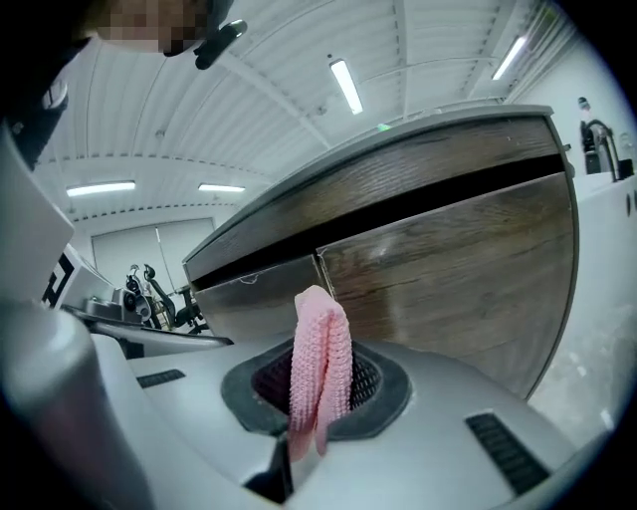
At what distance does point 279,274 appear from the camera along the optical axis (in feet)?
0.69

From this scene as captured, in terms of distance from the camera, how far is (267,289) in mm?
225

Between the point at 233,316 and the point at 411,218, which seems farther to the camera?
the point at 233,316

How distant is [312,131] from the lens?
2.51m

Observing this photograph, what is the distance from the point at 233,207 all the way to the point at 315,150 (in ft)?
11.07

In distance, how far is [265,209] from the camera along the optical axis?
0.19m

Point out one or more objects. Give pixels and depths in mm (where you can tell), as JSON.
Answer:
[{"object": "wood-grain cabinet doors", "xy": [447, 269], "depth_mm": 131}, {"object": "pink knitted cloth", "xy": [320, 365]}]

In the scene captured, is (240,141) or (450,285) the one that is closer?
(450,285)

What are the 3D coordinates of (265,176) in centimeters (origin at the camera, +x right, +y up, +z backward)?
(-154.0, 216.0, -383.4)

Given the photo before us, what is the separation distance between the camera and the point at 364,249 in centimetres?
16.1

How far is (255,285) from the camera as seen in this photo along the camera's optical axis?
233 millimetres

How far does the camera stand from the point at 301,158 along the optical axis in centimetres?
368.1

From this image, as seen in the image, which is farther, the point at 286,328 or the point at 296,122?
the point at 296,122

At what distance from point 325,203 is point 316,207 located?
0.01m

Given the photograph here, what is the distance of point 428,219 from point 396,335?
14.3cm

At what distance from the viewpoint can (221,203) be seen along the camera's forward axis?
429.4 cm

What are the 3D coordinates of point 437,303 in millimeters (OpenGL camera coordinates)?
(133, -56, -141)

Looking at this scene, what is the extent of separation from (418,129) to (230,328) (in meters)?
0.47
